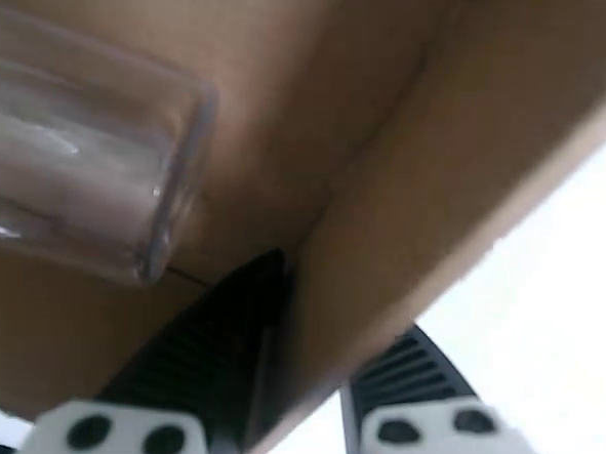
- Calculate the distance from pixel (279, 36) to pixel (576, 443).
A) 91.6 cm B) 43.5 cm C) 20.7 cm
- C
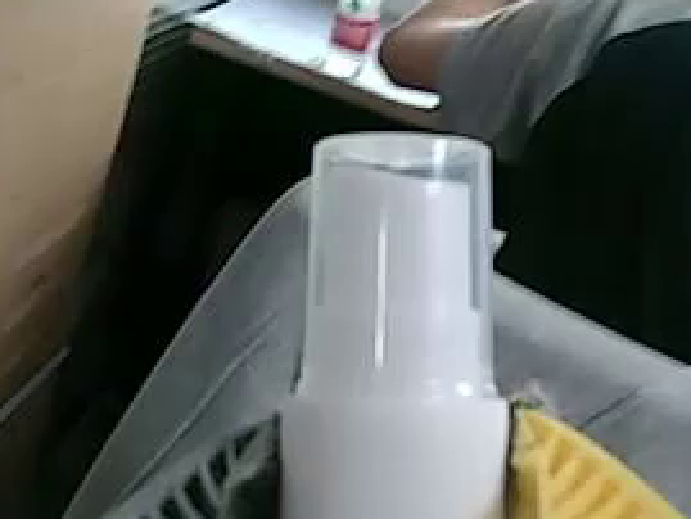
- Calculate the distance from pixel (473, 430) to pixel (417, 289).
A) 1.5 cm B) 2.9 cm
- A
